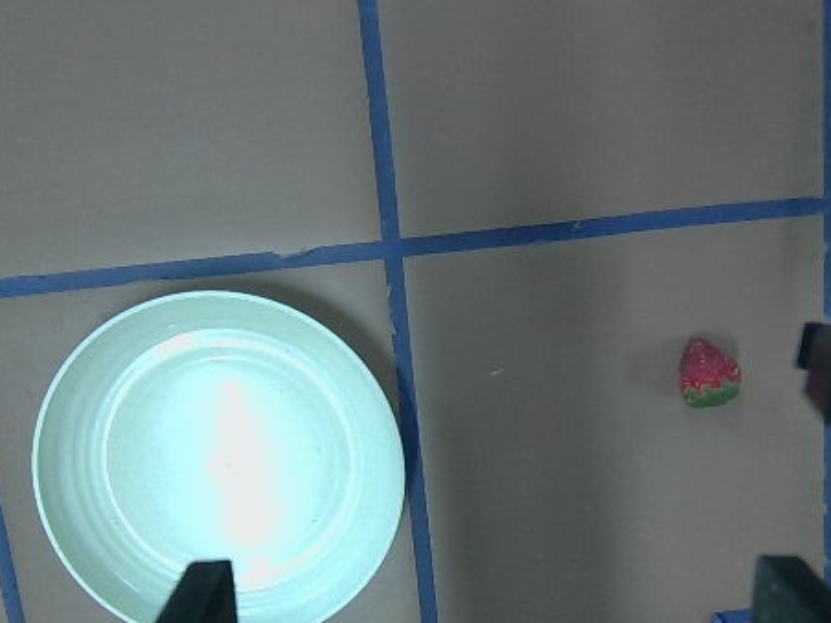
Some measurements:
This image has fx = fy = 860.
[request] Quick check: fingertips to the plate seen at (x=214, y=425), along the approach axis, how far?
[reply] 30.3 centimetres
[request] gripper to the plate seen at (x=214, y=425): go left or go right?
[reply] left
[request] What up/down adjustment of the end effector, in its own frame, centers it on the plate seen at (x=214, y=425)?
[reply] 5.4 centimetres down
